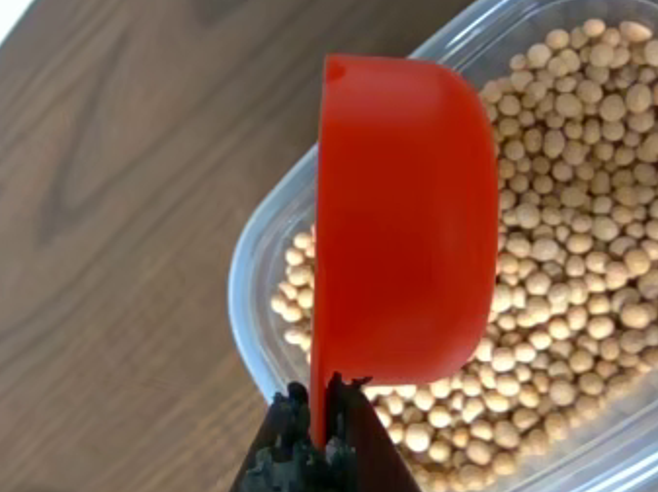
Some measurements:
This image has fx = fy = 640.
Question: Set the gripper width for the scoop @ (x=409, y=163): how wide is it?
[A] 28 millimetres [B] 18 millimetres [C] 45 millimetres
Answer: [A]

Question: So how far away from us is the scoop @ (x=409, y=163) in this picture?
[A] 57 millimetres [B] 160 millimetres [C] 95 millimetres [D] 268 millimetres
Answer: [C]

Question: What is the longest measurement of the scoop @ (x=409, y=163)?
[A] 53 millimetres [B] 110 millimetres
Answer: [A]

